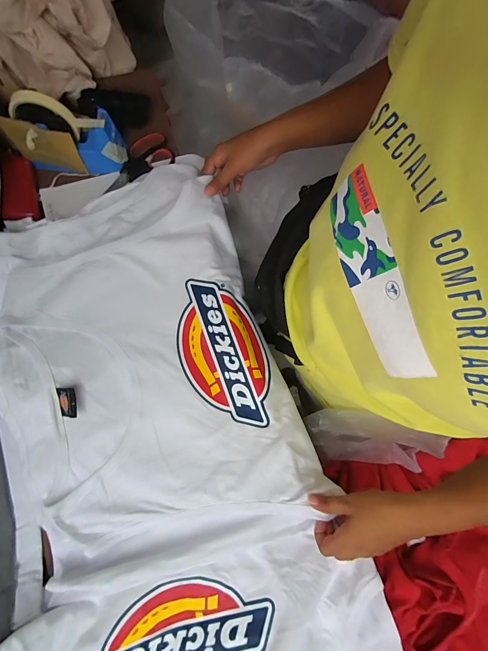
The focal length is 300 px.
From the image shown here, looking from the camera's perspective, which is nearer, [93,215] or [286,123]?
[286,123]

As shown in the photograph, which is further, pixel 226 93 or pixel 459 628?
pixel 226 93

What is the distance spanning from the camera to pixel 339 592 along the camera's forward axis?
0.365 meters

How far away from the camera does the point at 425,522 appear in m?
0.300

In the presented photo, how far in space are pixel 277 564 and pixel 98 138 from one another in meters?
0.644

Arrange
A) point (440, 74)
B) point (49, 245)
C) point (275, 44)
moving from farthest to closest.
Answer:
point (275, 44)
point (49, 245)
point (440, 74)

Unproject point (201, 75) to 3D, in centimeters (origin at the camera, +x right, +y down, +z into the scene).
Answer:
(-8.8, -49.6, 62.1)

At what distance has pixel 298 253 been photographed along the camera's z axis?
384 mm

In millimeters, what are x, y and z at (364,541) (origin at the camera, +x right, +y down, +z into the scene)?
(132, 240, 329)

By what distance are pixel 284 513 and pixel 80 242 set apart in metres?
0.487

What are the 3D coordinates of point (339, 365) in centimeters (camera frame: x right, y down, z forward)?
(9.6, 4.3, 31.3)

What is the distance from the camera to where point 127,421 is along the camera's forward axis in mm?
406

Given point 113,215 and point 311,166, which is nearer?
point 113,215

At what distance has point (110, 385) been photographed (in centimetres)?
41.2

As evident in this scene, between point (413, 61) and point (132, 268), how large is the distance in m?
0.378

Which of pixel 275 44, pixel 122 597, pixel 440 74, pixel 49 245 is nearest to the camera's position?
pixel 440 74

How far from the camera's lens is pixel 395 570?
36.8cm

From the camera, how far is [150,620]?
34.9 cm

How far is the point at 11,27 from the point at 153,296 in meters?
0.391

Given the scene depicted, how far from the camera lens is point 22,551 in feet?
1.196

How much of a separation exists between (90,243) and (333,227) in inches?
14.80

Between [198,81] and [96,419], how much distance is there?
0.666 m

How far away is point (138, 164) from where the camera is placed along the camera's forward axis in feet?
1.642
